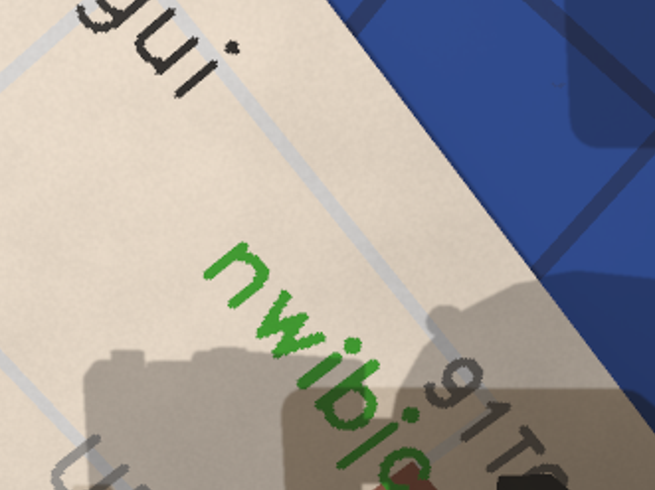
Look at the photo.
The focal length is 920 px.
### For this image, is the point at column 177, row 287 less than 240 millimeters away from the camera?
Yes

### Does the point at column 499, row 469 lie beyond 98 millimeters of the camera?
Yes

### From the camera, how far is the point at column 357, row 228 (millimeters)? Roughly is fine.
140 millimeters

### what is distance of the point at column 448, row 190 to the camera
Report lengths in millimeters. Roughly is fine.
141 millimeters

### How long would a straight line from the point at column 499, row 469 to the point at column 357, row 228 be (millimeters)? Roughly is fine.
47 millimeters

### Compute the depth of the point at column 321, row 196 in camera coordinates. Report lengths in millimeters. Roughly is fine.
138 millimeters

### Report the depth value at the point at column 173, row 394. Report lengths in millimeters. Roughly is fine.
142 millimeters

